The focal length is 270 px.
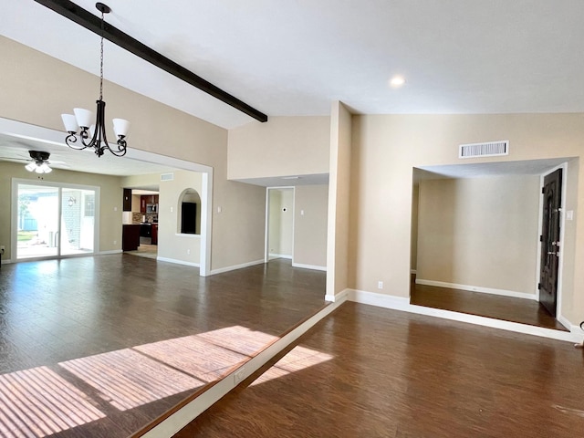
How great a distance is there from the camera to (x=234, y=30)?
8.99 ft

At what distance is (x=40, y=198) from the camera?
773cm

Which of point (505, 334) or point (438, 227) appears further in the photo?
point (438, 227)

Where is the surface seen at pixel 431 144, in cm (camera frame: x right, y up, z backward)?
(214, 114, -418)

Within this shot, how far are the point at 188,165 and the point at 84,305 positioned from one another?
2.92 meters

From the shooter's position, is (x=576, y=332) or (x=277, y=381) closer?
(x=277, y=381)

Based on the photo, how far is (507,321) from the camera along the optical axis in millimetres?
3729

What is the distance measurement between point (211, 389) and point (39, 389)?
1282mm

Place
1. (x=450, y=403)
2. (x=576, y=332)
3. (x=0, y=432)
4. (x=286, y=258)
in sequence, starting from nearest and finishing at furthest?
(x=0, y=432) < (x=450, y=403) < (x=576, y=332) < (x=286, y=258)

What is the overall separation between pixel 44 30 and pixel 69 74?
64cm

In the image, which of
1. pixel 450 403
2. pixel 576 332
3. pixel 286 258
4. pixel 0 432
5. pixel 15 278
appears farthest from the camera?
pixel 286 258

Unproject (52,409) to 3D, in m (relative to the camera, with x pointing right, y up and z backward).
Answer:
(-1.66, -1.32, -1.88)

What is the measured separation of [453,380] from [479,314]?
76.1 inches

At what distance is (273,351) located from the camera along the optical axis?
2.95m

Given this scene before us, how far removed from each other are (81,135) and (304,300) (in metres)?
3.52

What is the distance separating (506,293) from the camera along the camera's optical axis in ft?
16.2

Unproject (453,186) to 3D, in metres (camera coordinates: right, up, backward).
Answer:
(3.20, 0.64, -5.41)

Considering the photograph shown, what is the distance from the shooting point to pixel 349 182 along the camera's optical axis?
4.79 metres

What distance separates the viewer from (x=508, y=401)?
7.30 feet

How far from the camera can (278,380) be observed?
2455 mm

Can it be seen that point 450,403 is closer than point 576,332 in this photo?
Yes

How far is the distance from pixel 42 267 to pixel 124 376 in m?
6.23

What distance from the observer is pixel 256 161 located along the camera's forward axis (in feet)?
19.4
